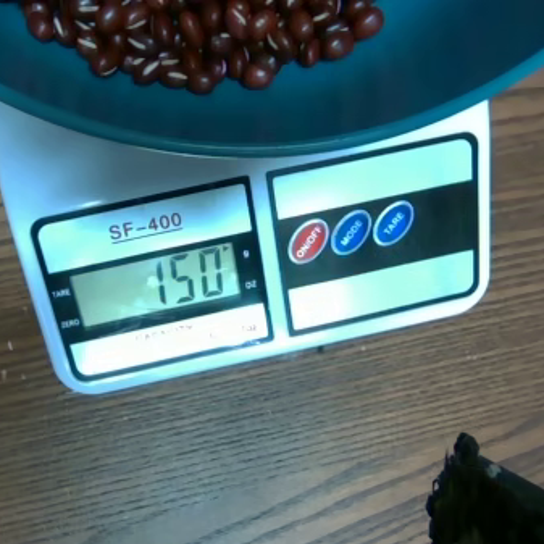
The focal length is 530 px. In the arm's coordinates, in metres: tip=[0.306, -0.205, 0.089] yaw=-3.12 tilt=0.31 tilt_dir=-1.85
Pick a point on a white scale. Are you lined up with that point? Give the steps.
White scale: pixel (210, 263)
Spot straight below the gripper: (175, 350)
Gap right in the picture ≈ 0.011 m
Gap up in the picture ≈ 0.030 m
Picture right, in the arm's axes = (cos(yaw), sin(yaw)) = (cos(-3.12), sin(-3.12)) = (-1.000, -0.022)
Picture up, in the arm's axes = (-sin(yaw), cos(yaw)) = (0.022, -1.000)
Move = gap right · picture right + gap up · picture up = 0.011 · (-1.000, -0.022) + 0.030 · (0.022, -1.000) = (-0.010, -0.030) m
Goal = tip + move = (0.306, -0.205) + (-0.010, -0.030) = (0.296, -0.235) m
Distance to move = √((-0.010)² + (-0.030)²) = 0.032 m
Lined up (within 0.02 m)? 0.032 ≥ 0.02, so no
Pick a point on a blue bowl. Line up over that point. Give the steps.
Blue bowl: pixel (454, 49)
Spot straight below the gripper: (175, 350)
Gap right in the picture ≈ 0.053 m
Gap up in the picture ≈ 0.081 m
Picture right, in the arm's axes = (cos(yaw), sin(yaw)) = (cos(-3.12), sin(-3.12)) = (-1.000, -0.022)
Picture up, in the arm's axes = (-sin(yaw), cos(yaw)) = (0.022, -1.000)
Move = gap right · picture right + gap up · picture up = 0.053 · (-1.000, -0.022) + 0.081 · (0.022, -1.000) = (-0.051, -0.082) m
Goal = tip + move = (0.306, -0.205) + (-0.051, -0.082) = (0.255, -0.287) m
Distance to move = √((-0.051)² + (-0.082)²) = 0.097 m
Already lined up (within 0.02 m)? 0.097 ≥ 0.02, so no
